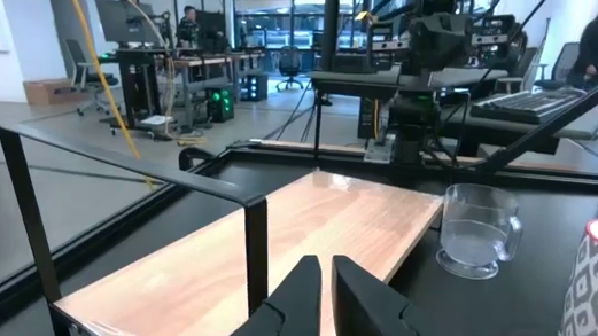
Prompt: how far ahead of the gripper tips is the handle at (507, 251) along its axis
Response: About 24.3 cm

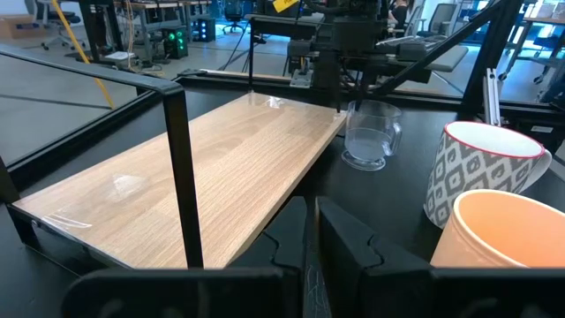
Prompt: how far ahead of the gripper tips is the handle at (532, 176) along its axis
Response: About 16.0 cm

